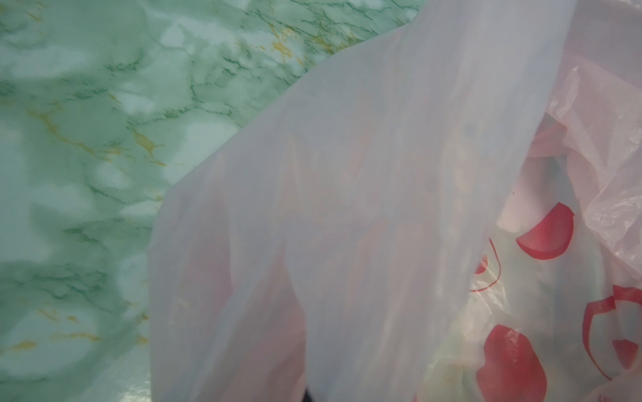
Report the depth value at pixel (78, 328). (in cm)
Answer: about 11.7 cm
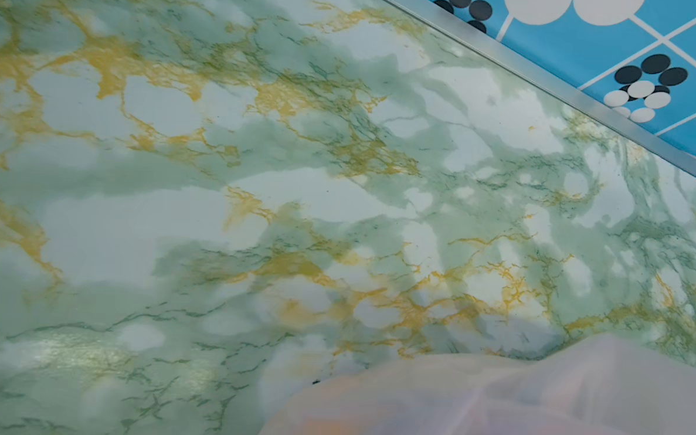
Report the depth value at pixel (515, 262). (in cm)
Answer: about 28.0 cm
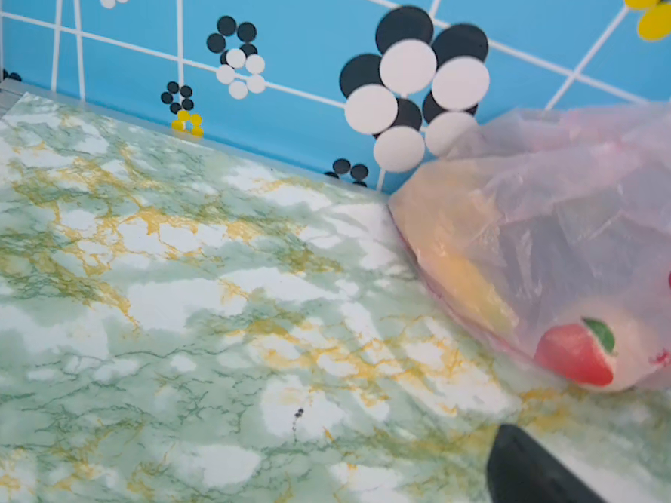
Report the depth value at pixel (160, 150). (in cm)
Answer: about 50.5 cm
